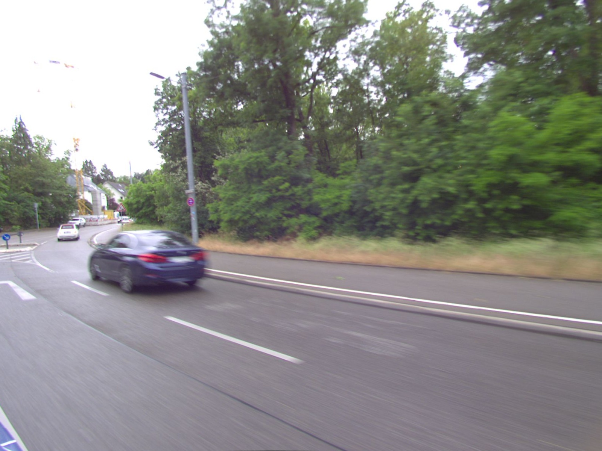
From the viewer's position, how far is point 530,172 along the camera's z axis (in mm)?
13141

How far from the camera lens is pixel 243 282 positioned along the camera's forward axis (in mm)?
10022

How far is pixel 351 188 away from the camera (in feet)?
66.5

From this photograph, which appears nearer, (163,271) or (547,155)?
(163,271)

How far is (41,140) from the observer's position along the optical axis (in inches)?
2404

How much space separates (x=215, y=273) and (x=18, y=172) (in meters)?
61.0

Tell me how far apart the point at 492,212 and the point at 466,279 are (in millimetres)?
5564

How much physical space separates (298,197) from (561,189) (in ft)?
37.6

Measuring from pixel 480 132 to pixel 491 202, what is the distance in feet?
9.36

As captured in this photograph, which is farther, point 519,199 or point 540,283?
point 519,199

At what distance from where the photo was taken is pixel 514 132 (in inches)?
456

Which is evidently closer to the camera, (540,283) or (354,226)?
(540,283)

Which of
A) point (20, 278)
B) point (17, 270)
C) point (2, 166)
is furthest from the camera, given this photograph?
point (2, 166)

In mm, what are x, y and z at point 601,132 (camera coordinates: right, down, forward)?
(9399, -2838, 12490)

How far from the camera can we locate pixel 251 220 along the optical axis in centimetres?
1982

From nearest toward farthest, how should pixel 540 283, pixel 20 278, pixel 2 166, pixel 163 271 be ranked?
1. pixel 163 271
2. pixel 540 283
3. pixel 20 278
4. pixel 2 166

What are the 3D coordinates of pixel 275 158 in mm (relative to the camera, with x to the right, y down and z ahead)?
(-1340, -3372, 19367)

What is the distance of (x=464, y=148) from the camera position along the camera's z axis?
1330 cm

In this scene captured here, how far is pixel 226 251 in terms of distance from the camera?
8045mm

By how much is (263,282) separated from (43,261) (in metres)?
13.3

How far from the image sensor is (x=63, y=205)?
60.4 metres

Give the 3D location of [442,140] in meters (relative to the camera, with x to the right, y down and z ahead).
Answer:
(5.28, -3.09, 14.48)

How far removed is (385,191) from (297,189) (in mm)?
4387
